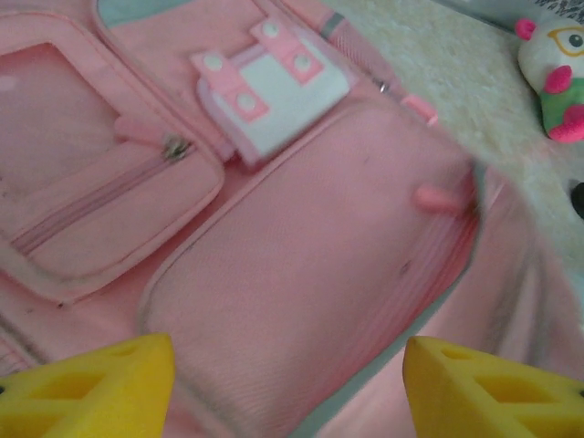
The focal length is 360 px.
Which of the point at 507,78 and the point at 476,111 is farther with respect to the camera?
the point at 507,78

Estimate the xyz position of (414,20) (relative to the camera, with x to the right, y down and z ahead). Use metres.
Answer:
(0.176, -0.275, 0.485)

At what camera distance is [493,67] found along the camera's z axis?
0.54m

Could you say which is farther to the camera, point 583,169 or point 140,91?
point 583,169

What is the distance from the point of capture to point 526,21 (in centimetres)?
54.8

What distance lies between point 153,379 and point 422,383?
0.204 feet

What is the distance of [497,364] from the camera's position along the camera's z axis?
7.4 centimetres

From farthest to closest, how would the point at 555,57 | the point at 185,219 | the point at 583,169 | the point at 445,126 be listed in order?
the point at 583,169 → the point at 555,57 → the point at 445,126 → the point at 185,219

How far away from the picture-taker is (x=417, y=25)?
48.5cm

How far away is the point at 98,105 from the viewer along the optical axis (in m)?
0.21

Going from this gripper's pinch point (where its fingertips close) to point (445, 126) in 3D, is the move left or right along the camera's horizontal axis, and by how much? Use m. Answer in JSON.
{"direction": "right", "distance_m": 0.200}

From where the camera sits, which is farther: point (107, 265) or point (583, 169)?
point (583, 169)

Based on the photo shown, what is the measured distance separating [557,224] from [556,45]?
25.9cm

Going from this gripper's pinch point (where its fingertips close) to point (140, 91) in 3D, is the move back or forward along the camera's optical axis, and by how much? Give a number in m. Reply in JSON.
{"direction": "forward", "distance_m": 0.128}

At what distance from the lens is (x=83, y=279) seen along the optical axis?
0.582ft

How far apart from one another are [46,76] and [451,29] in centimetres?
53.3

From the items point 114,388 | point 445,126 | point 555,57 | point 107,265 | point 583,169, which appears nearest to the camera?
point 114,388

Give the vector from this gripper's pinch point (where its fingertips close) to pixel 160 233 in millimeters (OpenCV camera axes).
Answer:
(-70, -28, 104)

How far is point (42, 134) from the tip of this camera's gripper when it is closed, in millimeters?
187

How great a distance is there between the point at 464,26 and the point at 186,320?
23.45 inches

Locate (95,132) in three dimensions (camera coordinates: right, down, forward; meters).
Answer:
(-0.111, -0.052, 0.207)

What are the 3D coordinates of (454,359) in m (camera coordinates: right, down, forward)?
(0.036, 0.030, 0.076)

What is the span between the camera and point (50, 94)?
20.3 centimetres

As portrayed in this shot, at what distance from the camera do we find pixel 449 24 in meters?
0.52

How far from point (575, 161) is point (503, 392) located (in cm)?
67.7

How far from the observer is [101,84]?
0.21 meters

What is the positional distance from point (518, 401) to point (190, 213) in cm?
17.6
